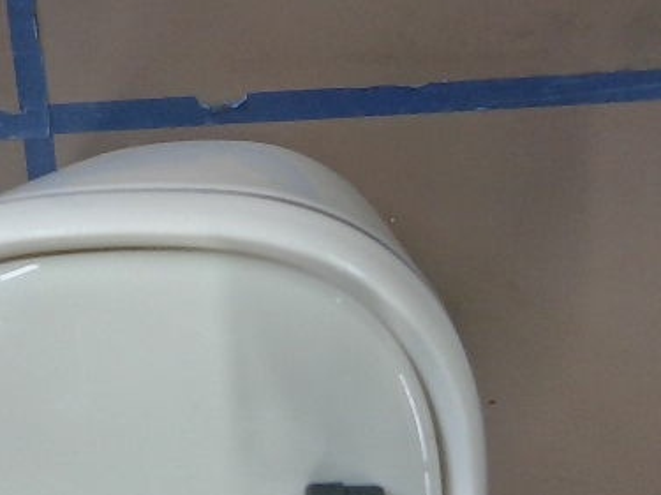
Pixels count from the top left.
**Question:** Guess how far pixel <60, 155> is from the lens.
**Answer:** 26.7 cm

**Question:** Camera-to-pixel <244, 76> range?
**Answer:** 26.3 cm

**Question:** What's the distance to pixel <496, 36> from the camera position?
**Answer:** 26.3 cm

